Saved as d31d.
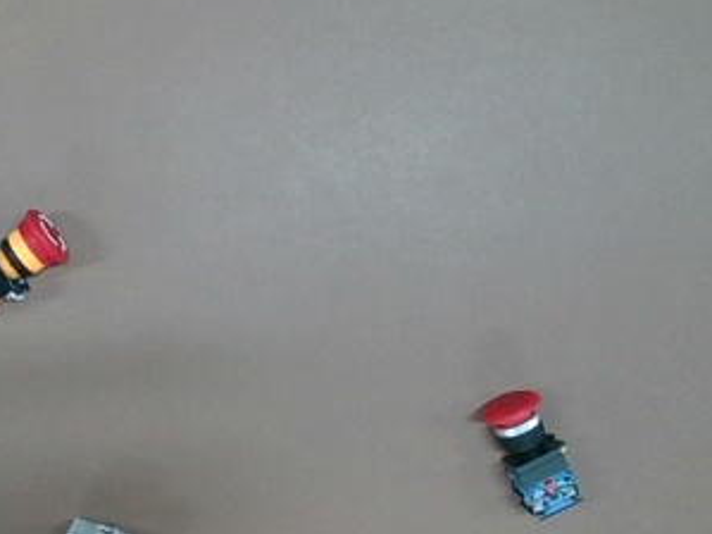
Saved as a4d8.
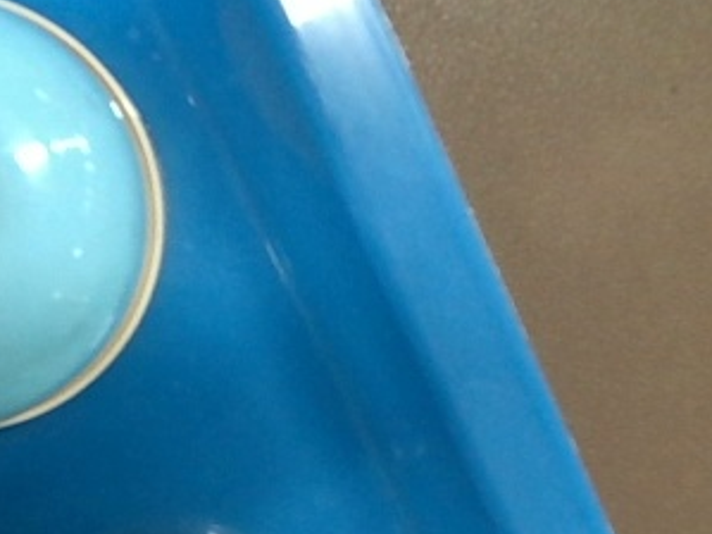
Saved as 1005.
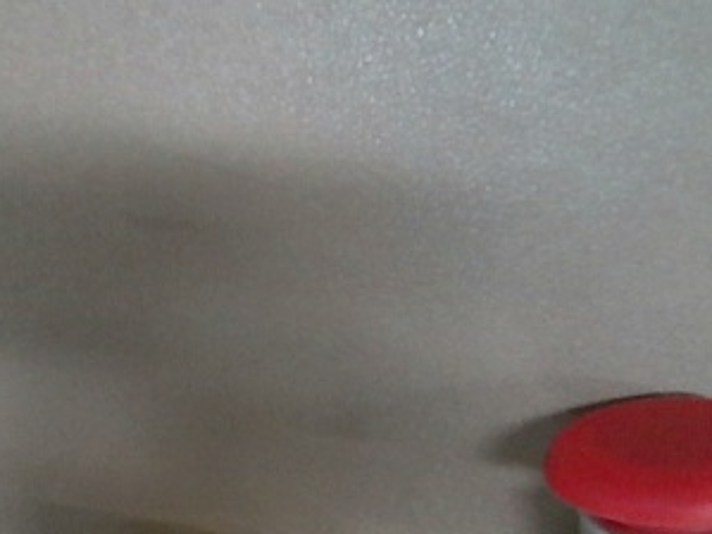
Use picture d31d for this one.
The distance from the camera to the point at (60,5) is 57.2 centimetres.
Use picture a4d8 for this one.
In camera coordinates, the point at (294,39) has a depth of 12.0 centimetres.
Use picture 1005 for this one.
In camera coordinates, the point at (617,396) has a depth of 16.2 centimetres.
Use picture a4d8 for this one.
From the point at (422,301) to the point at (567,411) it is 5.3 centimetres.
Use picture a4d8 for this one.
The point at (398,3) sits 15.3 centimetres from the camera.
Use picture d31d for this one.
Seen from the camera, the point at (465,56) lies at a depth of 60.7 centimetres.
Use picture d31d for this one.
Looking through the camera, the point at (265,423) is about 59.8 centimetres away.
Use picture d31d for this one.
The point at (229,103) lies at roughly 58.9 centimetres from the camera.
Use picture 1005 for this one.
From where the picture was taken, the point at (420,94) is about 15.3 centimetres away.
